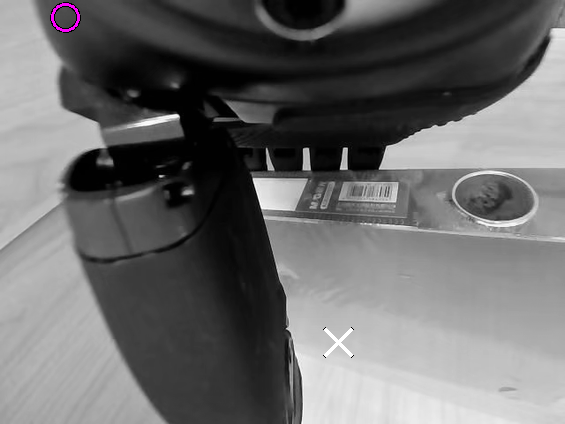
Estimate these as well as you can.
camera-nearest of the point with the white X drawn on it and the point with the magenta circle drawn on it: the point with the magenta circle drawn on it
